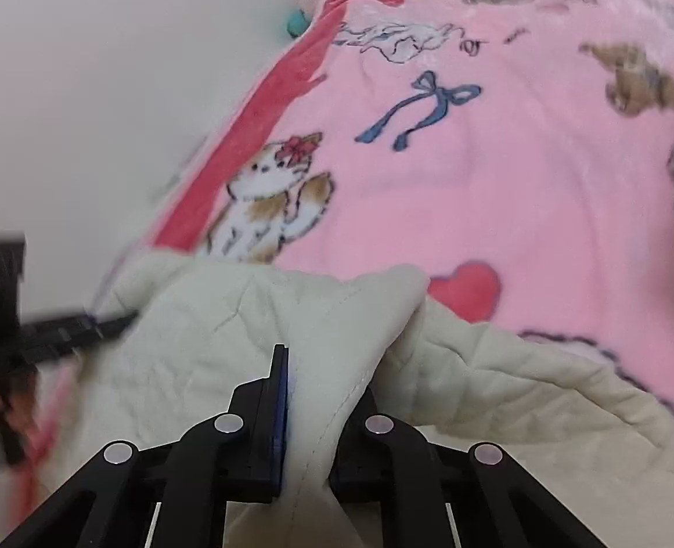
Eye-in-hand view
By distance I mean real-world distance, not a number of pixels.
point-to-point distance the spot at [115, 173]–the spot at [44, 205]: 0.190 m
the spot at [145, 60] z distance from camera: 0.704 m
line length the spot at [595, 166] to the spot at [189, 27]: 1.051 m
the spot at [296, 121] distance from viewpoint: 0.552 m
